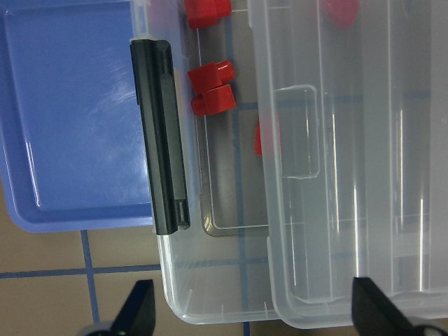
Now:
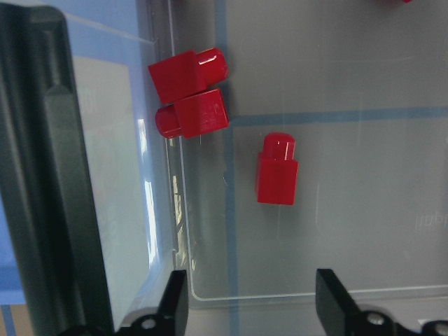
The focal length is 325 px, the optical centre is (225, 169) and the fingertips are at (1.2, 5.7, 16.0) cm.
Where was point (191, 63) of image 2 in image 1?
[213, 69]
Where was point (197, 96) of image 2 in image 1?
[216, 88]
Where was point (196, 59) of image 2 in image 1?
[216, 67]
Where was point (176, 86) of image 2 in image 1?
[204, 83]
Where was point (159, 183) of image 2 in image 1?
[193, 145]
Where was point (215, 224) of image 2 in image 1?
[228, 174]
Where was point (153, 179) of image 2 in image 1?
[189, 141]
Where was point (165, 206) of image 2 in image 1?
[196, 162]
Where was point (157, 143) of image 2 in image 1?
[191, 119]
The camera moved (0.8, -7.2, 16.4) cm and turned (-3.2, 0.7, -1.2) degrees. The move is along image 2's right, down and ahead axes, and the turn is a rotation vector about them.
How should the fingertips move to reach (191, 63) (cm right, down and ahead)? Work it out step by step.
Match in image 1: (213, 69)
Lens distortion: small
Without the rotation = (213, 69) rotated by (3.2, -0.7, 1.2) degrees = (211, 48)
Parallax in x = 211 - 191 = 20 px
Pixels from centre = 211 - 225 = -14 px
Depth = (focal length * move right - pixels from centre * move ahead) / parallax = (325 * 0.8 - (-14) * 16.4) / 20 = (260 - (-229.6)) / 20 = 489.6 / 20 = 24.5 cm
Right of the camera = (x - centre x) * depth / focal length = (191 - 225) * 24.5 / 325 = -2.6 cm
Down from the camera = (y - centre y) * depth / focal length = (63 - 169) * 24.5 / 325 = -8.0 cm
From the fingertips = (right, down, depth) - fingertips = (-2.6, -8.0, 24.5) - (1.2, 5.7, 16.0) = (-3.8, -13.7, 8.5) cm
Would closing now pinch that exact spot? no
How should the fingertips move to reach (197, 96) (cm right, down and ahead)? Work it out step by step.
Match in image 1: (216, 88)
Lens distortion: small
Without the rotation = (216, 88) rotated by (3.2, -0.7, 1.2) degrees = (214, 68)
Parallax in y = 68 - 96 = -28 px
Pixels from centre = 68 - 169 = -101 px
Depth = (focal length * move down - pixels from centre * move ahead) / parallax = (325 * (-7.2) - (-101) * 16.4) / (-28) = (-2340 - (-1656.4)) / (-28) = -683.6 / (-28) = 24.4 cm
Right of the camera = (x - centre x) * depth / focal length = (197 - 225) * 24.4 / 325 = -2.1 cm
Down from the camera = (y - centre y) * depth / focal length = (96 - 169) * 24.4 / 325 = -5.5 cm
From the fingertips = (right, down, depth) - fingertips = (-2.1, -5.5, 24.4) - (1.2, 5.7, 16.0) = (-3.3, -11.2, 8.4) cm
Would closing now pinch that exact spot? no
